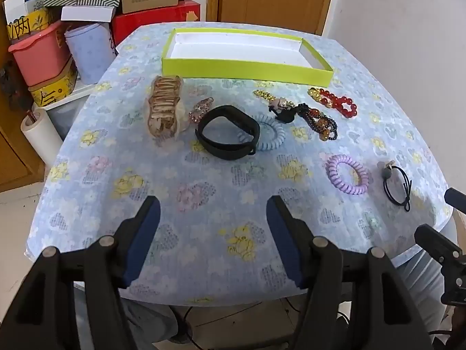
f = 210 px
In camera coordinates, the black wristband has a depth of 19.5 centimeters.
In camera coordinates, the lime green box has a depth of 36.7 centimeters.
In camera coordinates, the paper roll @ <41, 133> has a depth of 61.6 centimeters.
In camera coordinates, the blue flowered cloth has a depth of 14.4 centimeters.
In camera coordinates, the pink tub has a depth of 54.4 centimeters.
